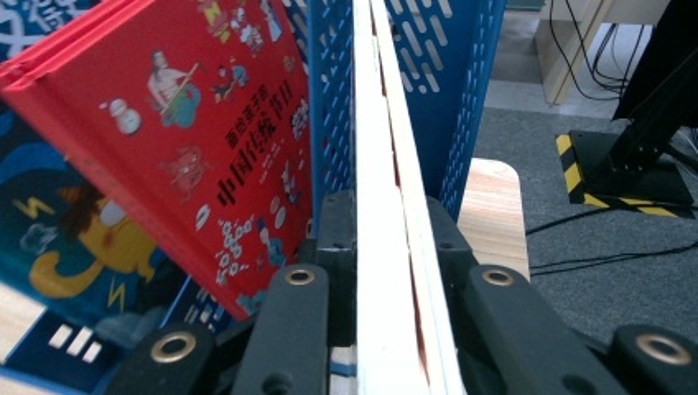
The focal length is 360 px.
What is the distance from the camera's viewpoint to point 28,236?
19.1 centimetres

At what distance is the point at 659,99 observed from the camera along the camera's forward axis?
0.986 m

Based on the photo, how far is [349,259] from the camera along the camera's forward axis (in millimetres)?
78

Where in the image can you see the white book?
[379,165]

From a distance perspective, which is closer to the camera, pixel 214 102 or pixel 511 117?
pixel 214 102

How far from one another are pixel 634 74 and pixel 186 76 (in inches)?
50.34

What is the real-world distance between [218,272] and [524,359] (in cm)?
16.9

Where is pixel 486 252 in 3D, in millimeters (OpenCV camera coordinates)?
(133, 53, 342)

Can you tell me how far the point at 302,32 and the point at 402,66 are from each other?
8.1cm

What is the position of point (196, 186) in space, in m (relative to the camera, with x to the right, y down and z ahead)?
(-0.073, -0.005, 0.173)

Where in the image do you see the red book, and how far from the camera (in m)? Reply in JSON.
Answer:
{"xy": [190, 140], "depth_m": 0.168}

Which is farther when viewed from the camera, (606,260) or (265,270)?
(606,260)

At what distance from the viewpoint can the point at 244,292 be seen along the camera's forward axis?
21.3 cm

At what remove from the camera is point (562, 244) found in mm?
1023

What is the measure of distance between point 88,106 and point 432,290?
128 mm

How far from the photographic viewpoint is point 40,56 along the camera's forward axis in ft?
0.391

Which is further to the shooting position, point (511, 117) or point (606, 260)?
point (511, 117)

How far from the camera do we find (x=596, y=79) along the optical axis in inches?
55.78

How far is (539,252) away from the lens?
1.010 metres

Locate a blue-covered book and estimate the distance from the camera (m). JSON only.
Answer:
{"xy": [50, 223], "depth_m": 0.200}
